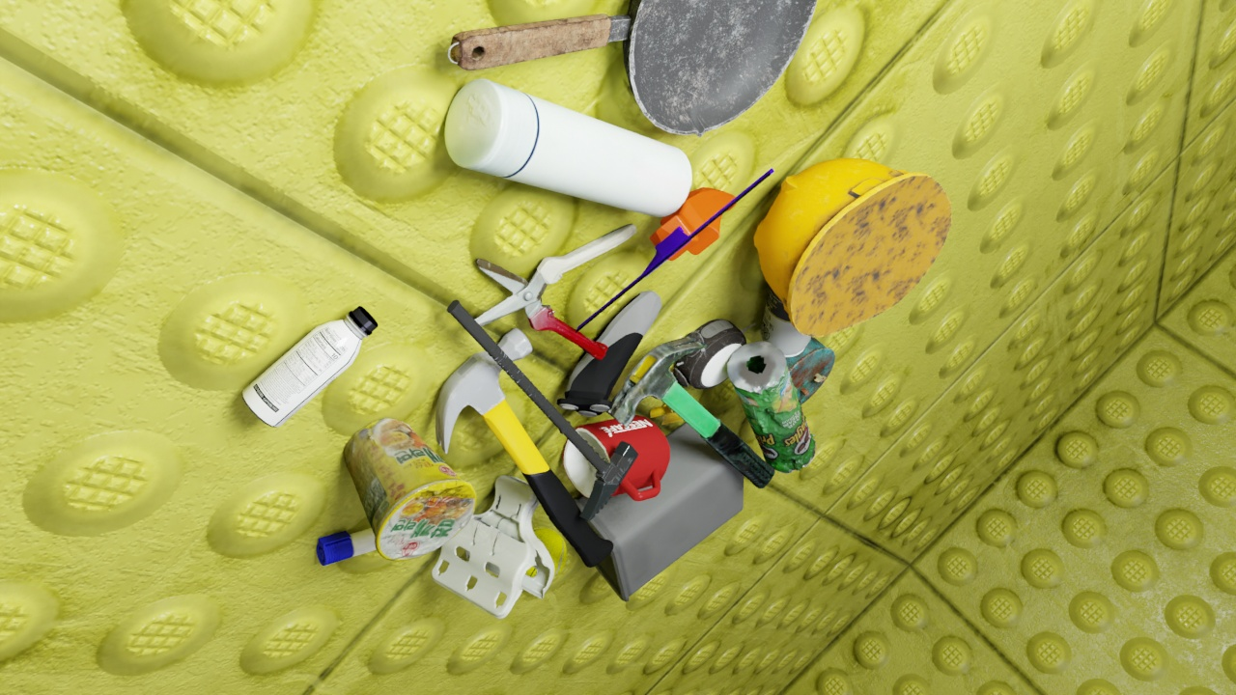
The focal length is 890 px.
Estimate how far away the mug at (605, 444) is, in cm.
105.0
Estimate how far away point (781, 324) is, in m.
1.08
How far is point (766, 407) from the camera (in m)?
1.08
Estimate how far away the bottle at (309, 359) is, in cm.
70.8
